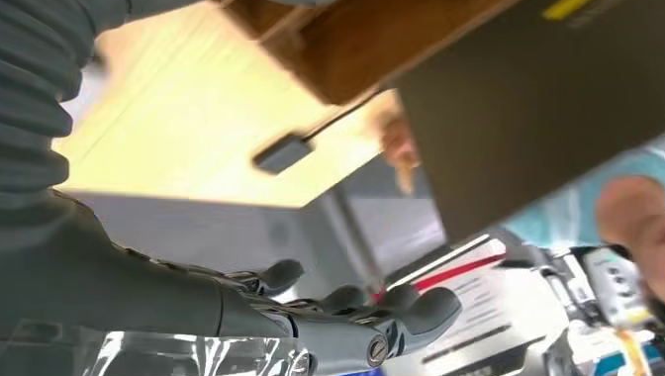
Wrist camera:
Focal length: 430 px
Q: what is distance of pixel (321, 80) to the camera
Use centimetres.
A: About 26.2 centimetres from the camera.
Q: what is distance of pixel (494, 7) to the camera
Use centimetres.
A: About 22.0 centimetres from the camera.
Q: what is distance of pixel (394, 11) to the camera
Use centimetres.
A: About 24.9 centimetres from the camera.
Q: what is distance of pixel (393, 49) to the camera
Use centimetres.
A: About 24.7 centimetres from the camera.
